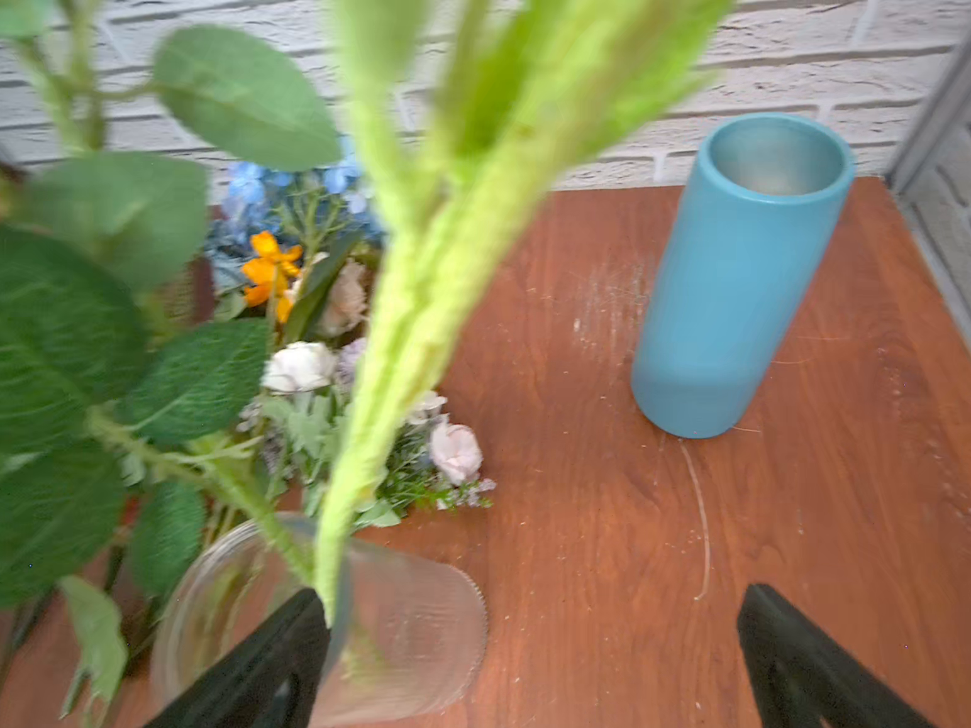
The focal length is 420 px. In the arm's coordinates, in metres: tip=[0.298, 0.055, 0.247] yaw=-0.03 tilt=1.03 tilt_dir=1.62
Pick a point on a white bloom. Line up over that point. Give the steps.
White bloom: pixel (298, 370)
Where the gripper would land: (567, 637)
Gap right in the picture ≈ -0.189 m
Gap up in the picture ≈ 0.160 m
Picture right, in the arm's axes = (cos(yaw), sin(yaw)) = (cos(-0.03), sin(-0.03)) = (1.000, -0.030)
Picture up, in the arm's axes = (-sin(yaw), cos(yaw)) = (0.030, 1.000)
Move = gap right · picture right + gap up · picture up = -0.189 · (1.000, -0.030) + 0.160 · (0.030, 1.000) = (-0.184, 0.166) m
New position = tip + move = (0.298, 0.055) + (-0.184, 0.166) = (0.114, 0.221) m
Distance to move = √((-0.184)² + 0.166²) = 0.248 m
Lined up before the move (within 0.02 m)? 0.248 ≥ 0.02, so no
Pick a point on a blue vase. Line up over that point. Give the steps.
Blue vase: pixel (771, 176)
Where the gripper would land: (567, 637)
Gap right in the picture ≈ 0.133 m
Gap up in the picture ≈ 0.205 m
Picture right, in the arm's axes = (cos(yaw), sin(yaw)) = (cos(-0.03), sin(-0.03)) = (1.000, -0.030)
Picture up, in the arm's axes = (-sin(yaw), cos(yaw)) = (0.030, 1.000)
Move = gap right · picture right + gap up · picture up = 0.133 · (1.000, -0.030) + 0.205 · (0.030, 1.000) = (0.139, 0.201) m
New position = tip + move = (0.298, 0.055) + (0.139, 0.201) = (0.437, 0.256) m
Distance to move = √(0.139² + 0.201²) = 0.244 m
Lined up before the move (within 0.02 m)? 0.244 ≥ 0.02, so no
